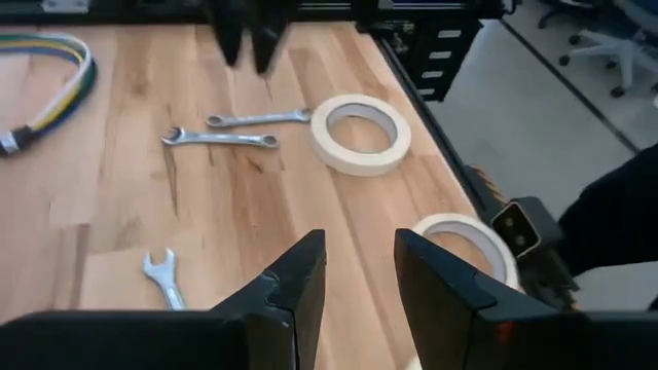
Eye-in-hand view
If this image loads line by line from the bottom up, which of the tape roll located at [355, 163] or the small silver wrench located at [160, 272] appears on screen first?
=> the small silver wrench
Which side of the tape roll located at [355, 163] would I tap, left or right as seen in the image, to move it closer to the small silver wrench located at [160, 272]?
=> right
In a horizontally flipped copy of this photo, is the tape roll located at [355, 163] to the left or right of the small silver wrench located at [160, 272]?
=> left
